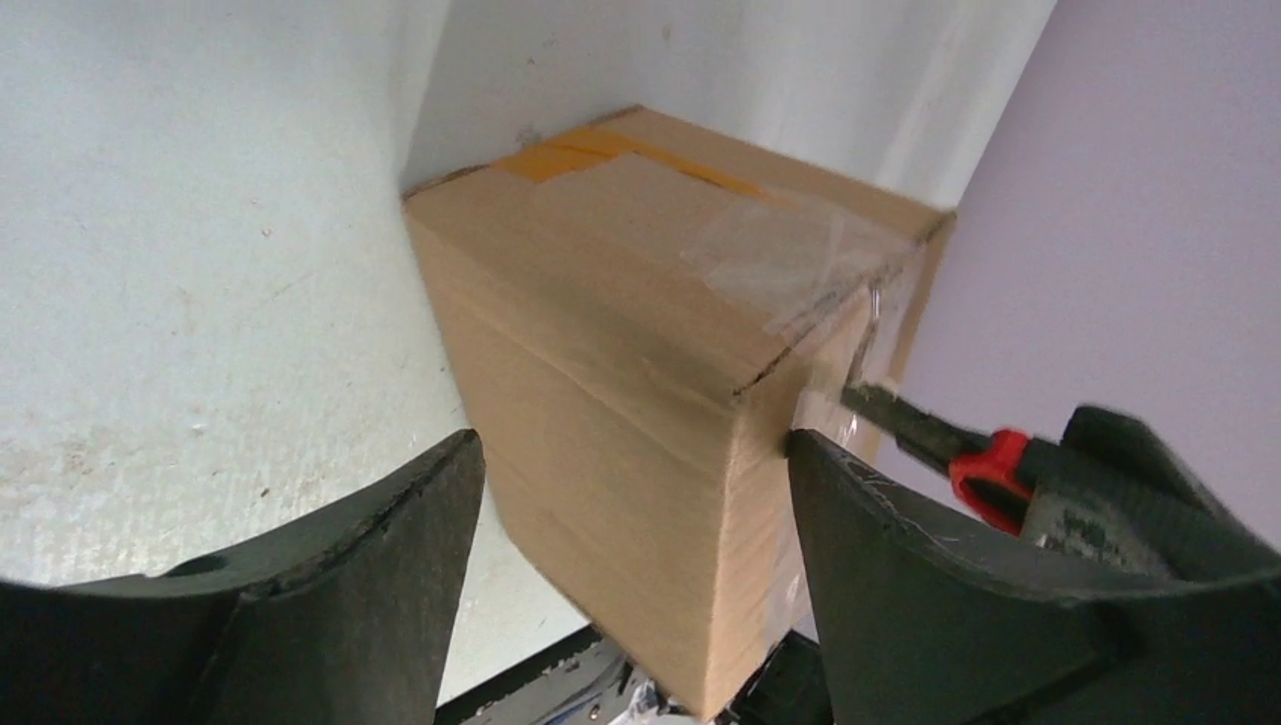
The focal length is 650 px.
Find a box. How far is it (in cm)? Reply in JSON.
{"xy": [635, 317], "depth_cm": 14.1}
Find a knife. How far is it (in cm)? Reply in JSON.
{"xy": [967, 453], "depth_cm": 14.9}
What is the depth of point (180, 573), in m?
0.073
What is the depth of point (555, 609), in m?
0.373
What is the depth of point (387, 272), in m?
0.187
